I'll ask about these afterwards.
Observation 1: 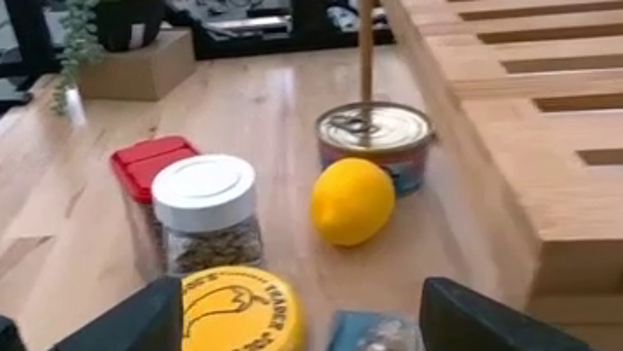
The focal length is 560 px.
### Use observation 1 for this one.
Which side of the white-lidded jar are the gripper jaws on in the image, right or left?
right

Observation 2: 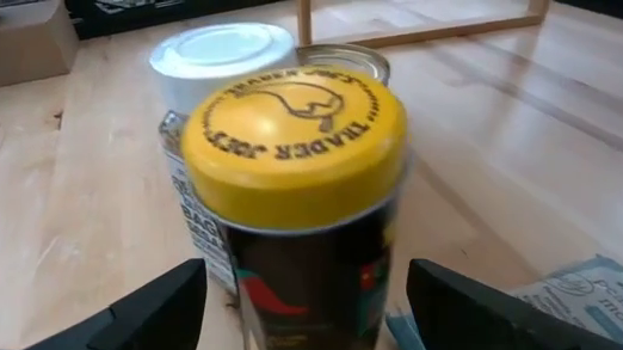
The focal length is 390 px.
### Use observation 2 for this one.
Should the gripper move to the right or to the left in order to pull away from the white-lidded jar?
right

